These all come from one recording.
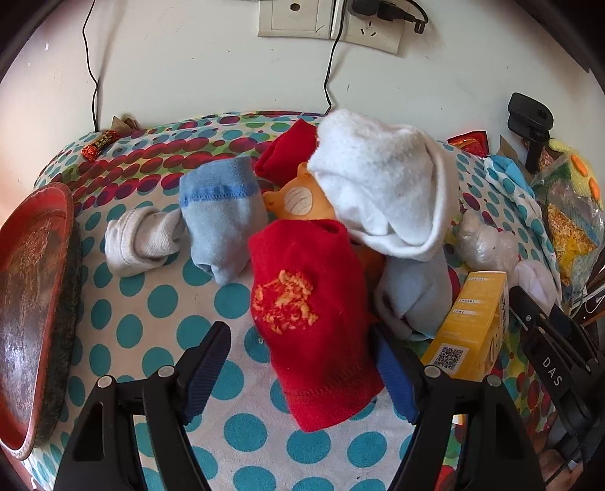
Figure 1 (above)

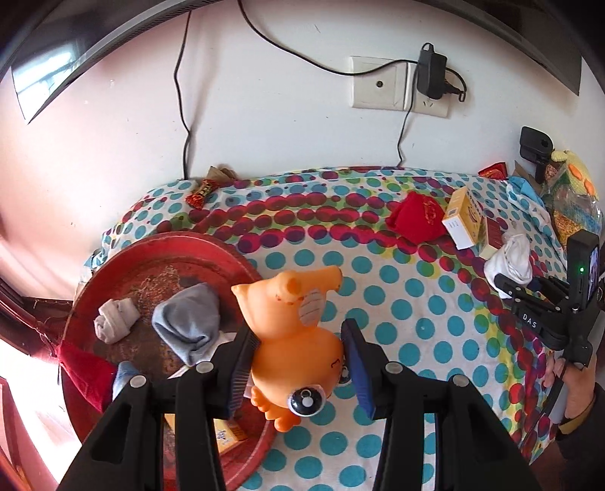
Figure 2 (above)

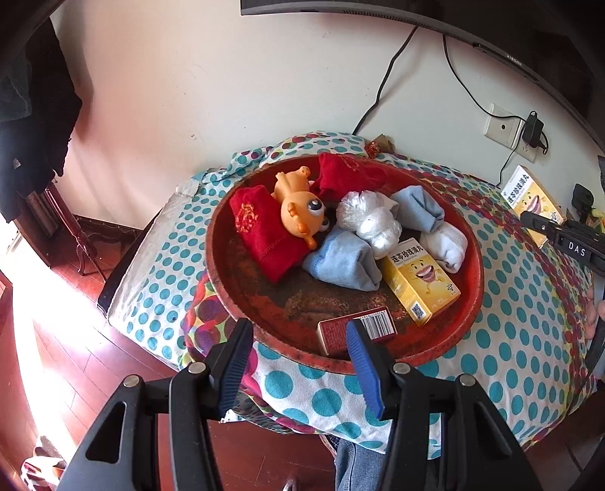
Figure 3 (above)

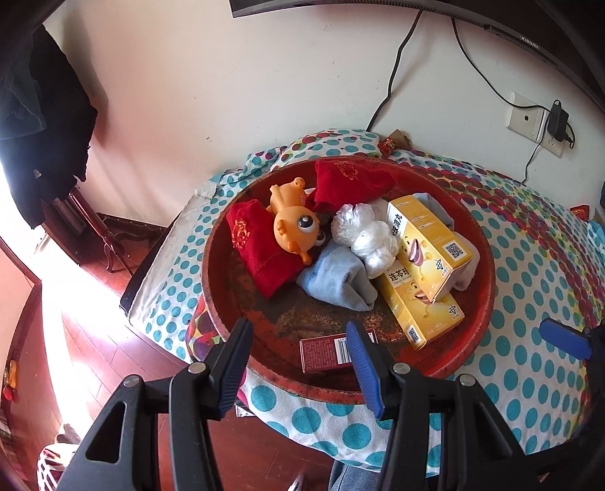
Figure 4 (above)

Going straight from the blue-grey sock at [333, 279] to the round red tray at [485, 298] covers 156 millimetres.
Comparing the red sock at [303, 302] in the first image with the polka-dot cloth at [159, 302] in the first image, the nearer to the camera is the red sock.
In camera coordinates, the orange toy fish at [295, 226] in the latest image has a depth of 206 millimetres.
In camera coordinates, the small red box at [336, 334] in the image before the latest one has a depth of 172 millimetres.
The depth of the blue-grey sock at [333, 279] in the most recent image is 192 millimetres.
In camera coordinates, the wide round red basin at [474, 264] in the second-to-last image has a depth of 214 millimetres.
